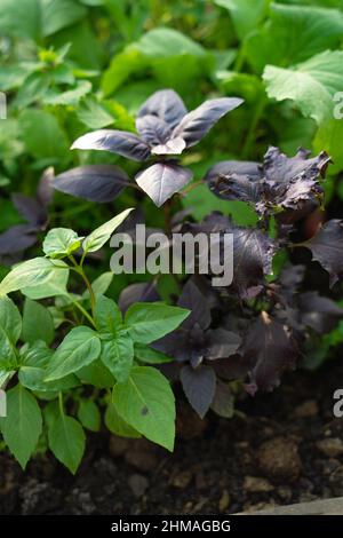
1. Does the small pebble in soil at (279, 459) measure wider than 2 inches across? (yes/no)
no
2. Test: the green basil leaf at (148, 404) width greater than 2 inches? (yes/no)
no
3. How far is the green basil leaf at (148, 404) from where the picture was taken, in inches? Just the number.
22.6
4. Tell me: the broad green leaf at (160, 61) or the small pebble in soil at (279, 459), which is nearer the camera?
small pebble in soil
